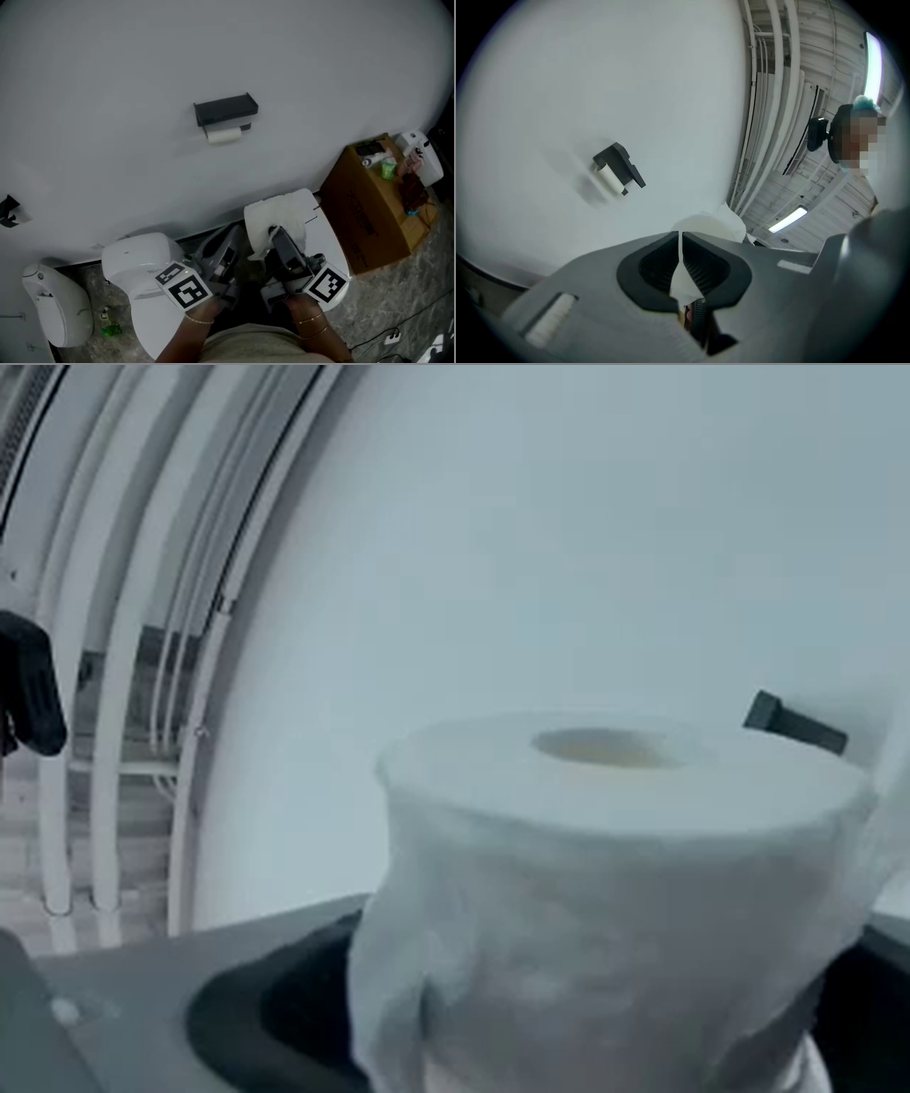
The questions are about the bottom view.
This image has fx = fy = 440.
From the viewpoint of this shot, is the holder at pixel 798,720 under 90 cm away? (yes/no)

yes

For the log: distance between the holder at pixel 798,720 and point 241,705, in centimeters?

149.3 cm

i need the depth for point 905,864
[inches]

11.3 in

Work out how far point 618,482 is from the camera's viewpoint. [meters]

0.564 m

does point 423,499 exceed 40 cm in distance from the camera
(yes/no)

yes

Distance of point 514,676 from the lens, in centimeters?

67.1 cm

